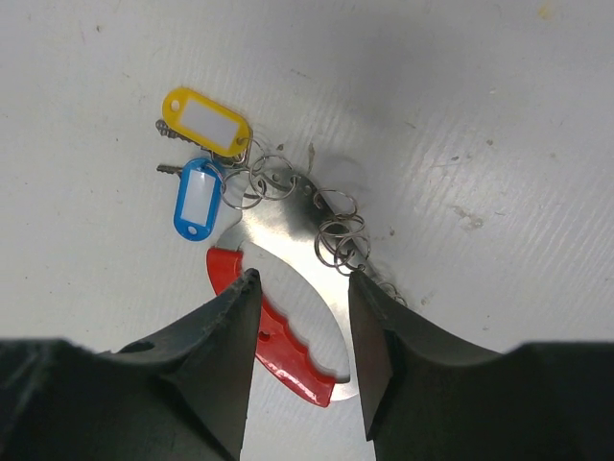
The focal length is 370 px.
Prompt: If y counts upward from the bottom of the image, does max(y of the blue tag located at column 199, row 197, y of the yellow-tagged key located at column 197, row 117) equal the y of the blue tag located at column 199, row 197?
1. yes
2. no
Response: 2.

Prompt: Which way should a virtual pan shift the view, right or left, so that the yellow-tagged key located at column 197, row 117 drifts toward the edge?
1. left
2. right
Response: 2.

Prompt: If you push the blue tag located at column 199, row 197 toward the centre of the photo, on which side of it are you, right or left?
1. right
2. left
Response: 2.

